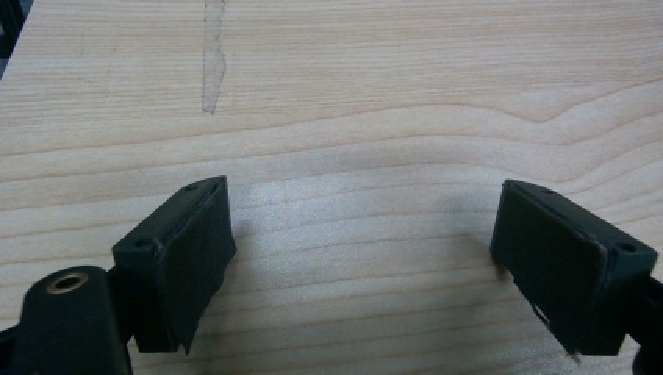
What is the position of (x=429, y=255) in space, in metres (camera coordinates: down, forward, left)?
(0.024, 0.120, -0.034)

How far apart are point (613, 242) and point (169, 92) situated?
15.9 cm

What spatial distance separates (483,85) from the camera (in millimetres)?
155

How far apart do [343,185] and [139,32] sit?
12.6 centimetres

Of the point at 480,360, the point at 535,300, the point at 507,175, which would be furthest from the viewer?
the point at 507,175

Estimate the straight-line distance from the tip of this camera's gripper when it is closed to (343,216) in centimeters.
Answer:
1.3

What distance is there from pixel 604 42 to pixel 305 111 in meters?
0.154

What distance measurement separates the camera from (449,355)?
10.6cm

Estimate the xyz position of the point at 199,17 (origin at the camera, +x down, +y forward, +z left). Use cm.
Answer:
(-8.5, 16.8, 6.6)

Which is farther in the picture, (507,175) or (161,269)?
(507,175)

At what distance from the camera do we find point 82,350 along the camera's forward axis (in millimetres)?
47

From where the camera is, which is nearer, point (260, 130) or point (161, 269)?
point (161, 269)

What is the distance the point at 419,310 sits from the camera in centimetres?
11.1

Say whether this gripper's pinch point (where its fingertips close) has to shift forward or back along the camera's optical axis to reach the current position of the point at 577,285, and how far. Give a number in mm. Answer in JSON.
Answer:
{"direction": "back", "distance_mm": 43}

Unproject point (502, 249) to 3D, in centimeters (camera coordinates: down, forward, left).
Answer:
(1.8, 9.7, -4.9)

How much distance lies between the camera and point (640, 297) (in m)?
0.066

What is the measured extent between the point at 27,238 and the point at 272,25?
13.5 centimetres

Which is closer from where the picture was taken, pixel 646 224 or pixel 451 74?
pixel 646 224

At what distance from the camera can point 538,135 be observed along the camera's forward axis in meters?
0.143

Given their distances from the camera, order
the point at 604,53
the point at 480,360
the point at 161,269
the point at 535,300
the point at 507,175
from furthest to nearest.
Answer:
1. the point at 604,53
2. the point at 507,175
3. the point at 480,360
4. the point at 535,300
5. the point at 161,269

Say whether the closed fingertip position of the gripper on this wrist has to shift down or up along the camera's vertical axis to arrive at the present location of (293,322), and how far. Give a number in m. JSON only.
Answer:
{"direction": "down", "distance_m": 0.036}

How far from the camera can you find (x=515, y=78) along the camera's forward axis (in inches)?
6.17

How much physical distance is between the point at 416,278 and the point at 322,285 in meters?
0.032

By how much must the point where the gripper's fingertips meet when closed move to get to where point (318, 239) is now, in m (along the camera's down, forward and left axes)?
(0.011, 0.008, 0.014)

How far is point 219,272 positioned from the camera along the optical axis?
0.289 feet

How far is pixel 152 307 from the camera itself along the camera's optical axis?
6.4 centimetres
